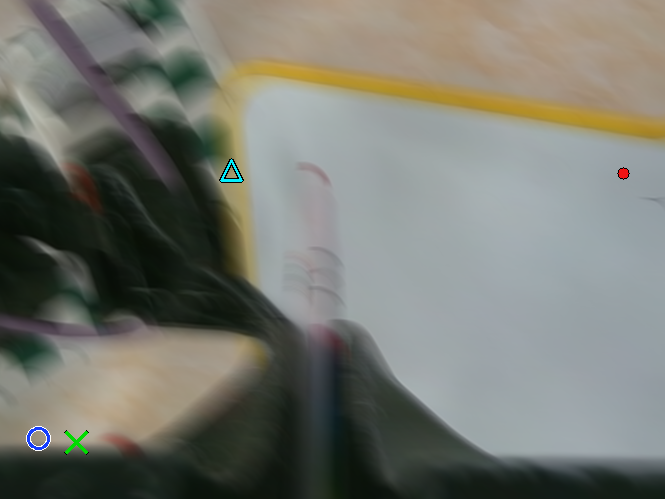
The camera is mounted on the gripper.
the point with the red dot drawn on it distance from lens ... 20.3 cm
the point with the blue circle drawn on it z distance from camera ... 47.0 cm
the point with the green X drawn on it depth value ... 46.1 cm
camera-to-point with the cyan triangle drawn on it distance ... 26.1 cm
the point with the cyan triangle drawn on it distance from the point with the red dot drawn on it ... 15.8 cm
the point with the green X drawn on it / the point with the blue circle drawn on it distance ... 3.6 cm
